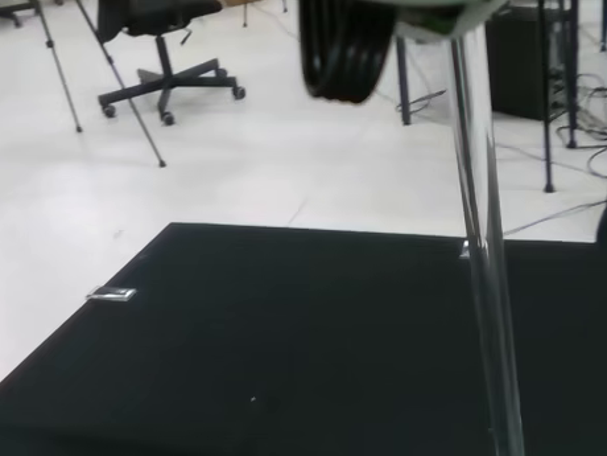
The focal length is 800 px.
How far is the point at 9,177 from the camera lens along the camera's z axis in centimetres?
309.9

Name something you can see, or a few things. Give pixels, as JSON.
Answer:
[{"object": "rod", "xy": [487, 311]}]

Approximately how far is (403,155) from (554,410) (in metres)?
2.30

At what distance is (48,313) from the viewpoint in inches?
86.09

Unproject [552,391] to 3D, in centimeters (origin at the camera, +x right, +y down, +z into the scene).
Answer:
(17.8, 11.8, 57.8)

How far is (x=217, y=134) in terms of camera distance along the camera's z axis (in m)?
3.23

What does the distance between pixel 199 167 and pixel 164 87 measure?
2.371 feet

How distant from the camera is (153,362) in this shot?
2.213ft

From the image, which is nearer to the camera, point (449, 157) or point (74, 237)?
point (74, 237)

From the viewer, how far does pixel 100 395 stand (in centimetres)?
64.4

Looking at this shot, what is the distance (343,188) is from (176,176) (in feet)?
2.12

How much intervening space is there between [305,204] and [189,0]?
4.257 ft

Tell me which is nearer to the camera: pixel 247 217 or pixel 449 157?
pixel 247 217

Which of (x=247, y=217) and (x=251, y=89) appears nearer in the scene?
(x=247, y=217)

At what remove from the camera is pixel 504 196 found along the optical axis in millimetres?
2488

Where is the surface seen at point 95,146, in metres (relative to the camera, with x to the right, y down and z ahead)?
(-0.839, -0.331, 3.279)

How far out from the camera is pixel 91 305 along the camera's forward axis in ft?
2.53

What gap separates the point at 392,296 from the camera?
717 millimetres
